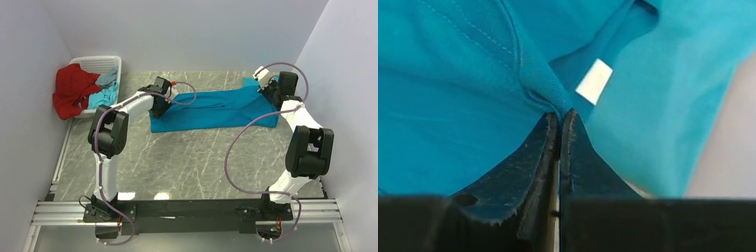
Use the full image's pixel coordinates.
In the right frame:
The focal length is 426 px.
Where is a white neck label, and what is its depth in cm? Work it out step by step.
Position in the image: (595, 82)
Edges: (584, 99), (607, 65)
Size in the image = √((607 − 584)² + (99 − 65)²) = 41 px
Physical size ≈ 2.6 cm
Distance from the camera = focal length × physical size ÷ size in the image = 426 × 2.6 ÷ 41 = 27.0 cm
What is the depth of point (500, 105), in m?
0.236
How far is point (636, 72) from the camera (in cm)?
28.9
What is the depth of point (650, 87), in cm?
29.5
